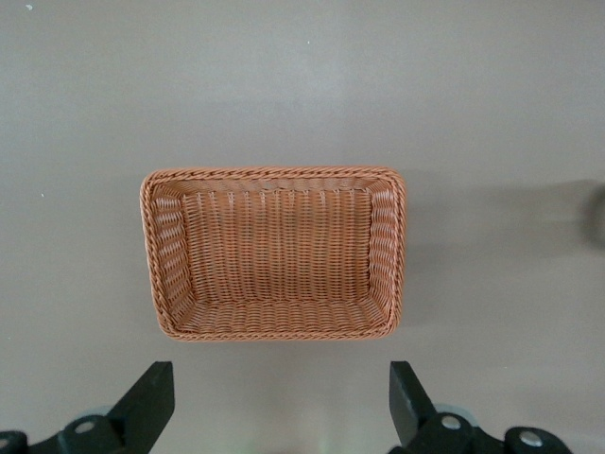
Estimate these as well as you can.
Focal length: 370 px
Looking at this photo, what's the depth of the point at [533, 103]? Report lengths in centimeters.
About 50.3 centimeters.

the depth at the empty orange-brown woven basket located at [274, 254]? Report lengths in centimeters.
About 54.8 centimeters.

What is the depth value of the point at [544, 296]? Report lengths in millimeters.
About 574 millimeters.

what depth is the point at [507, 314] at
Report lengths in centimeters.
About 58.1 centimeters.

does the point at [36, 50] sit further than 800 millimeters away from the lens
No.

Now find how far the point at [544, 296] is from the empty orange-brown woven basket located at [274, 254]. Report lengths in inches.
About 16.9 inches.

